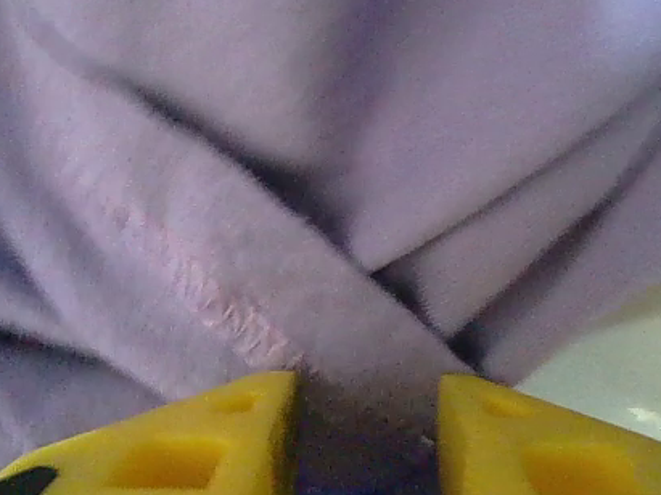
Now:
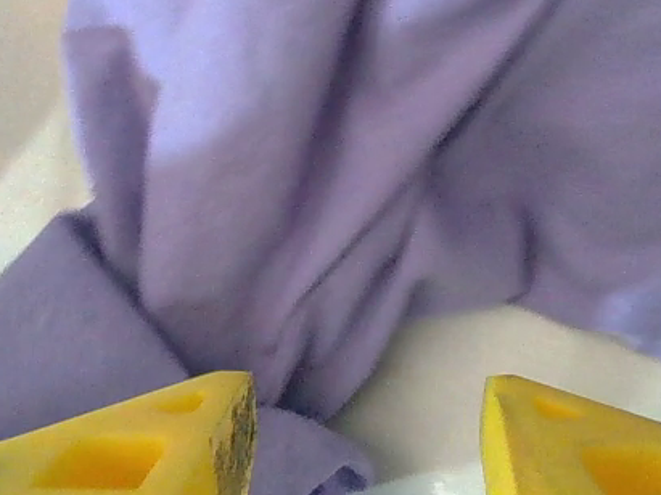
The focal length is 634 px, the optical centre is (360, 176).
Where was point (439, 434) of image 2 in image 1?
hidden
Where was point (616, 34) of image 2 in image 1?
out of view
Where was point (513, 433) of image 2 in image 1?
on the gripper
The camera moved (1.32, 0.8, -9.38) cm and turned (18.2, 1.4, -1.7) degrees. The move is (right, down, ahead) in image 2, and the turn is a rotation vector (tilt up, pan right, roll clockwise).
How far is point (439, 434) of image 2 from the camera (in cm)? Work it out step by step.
Same point in image 1: hidden, so can't triangulate
Estimated depth ≈ 19.0 cm
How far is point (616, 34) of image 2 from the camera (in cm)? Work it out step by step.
Same point in image 1: out of view, so can't triangulate
Estimated depth ≈ 13.6 cm
